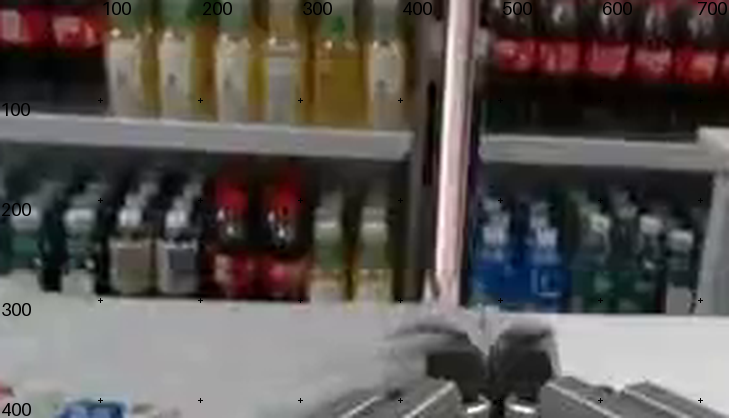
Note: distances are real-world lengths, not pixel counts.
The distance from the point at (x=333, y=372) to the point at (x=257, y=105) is 0.8 meters.
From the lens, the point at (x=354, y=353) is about 0.5 meters away.
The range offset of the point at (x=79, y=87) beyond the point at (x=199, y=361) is 0.8 meters.
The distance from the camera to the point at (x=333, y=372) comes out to 0.5 meters.
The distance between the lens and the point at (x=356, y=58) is 1.2 meters.
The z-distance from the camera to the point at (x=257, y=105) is 1.3 meters.
